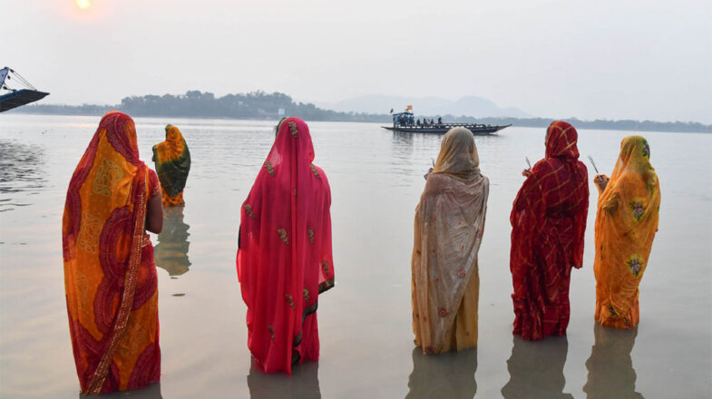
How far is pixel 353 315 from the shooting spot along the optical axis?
4.87 meters

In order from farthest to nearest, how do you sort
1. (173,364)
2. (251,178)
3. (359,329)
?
(251,178) > (359,329) > (173,364)

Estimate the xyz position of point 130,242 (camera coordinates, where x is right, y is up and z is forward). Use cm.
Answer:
(-127, -24, 305)

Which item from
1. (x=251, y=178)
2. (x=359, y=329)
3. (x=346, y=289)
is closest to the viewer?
(x=359, y=329)

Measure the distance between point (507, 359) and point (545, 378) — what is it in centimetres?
33

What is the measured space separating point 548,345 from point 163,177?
754 centimetres

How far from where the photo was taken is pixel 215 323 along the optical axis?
4520 millimetres

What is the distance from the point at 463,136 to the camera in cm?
370

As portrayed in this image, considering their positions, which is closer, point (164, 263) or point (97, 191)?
point (97, 191)

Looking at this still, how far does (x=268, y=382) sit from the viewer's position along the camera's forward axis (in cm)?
348

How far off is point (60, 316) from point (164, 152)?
560cm

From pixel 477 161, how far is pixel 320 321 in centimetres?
198

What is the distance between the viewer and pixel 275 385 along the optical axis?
3.43 m

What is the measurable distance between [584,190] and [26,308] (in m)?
4.68

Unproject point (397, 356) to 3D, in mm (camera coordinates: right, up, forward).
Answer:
(307, -1158, 3994)

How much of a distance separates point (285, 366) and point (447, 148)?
1.83 m

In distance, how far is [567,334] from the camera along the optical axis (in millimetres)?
4465

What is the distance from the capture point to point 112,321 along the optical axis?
304 cm

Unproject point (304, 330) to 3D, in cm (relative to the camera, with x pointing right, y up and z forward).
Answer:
(-35, -88, 363)

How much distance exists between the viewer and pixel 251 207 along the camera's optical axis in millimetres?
3422

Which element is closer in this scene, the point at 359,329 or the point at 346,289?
the point at 359,329

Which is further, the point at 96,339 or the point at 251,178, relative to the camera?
the point at 251,178

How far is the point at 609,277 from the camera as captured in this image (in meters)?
4.38
